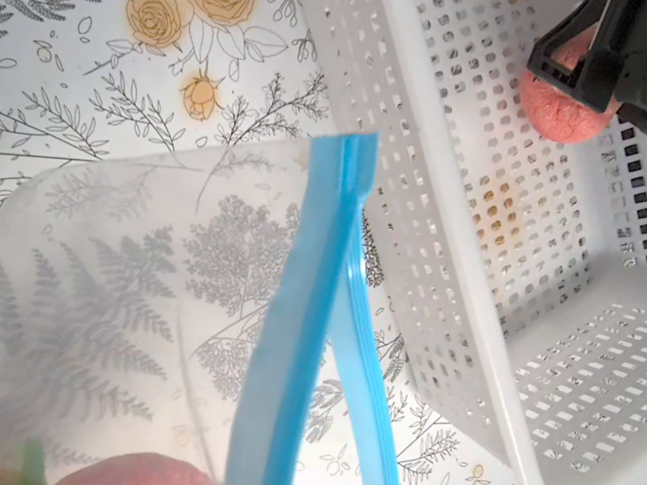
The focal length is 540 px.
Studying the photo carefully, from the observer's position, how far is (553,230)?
0.408 metres

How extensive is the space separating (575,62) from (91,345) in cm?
28.9

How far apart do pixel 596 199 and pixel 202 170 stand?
29.5 cm

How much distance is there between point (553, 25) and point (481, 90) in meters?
0.079

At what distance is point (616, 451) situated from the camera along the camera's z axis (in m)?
0.275

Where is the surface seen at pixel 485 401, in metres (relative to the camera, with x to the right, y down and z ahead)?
(0.068, 0.065, 0.235)

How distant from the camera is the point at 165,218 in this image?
0.262m

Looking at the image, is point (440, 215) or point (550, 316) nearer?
point (440, 215)

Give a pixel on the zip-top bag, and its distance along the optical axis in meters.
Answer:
[100,254], 0.243 meters

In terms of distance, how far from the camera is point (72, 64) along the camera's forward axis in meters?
0.246

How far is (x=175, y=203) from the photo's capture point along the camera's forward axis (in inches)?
10.45

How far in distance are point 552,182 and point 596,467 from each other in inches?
8.04

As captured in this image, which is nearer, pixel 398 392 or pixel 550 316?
pixel 398 392

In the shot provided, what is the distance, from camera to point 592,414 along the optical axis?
0.992 ft

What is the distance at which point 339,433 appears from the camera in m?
0.303

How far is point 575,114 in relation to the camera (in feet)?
1.138

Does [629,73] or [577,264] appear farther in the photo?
[577,264]

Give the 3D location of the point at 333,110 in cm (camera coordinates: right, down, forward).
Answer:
(0.3, -6.6, 31.6)
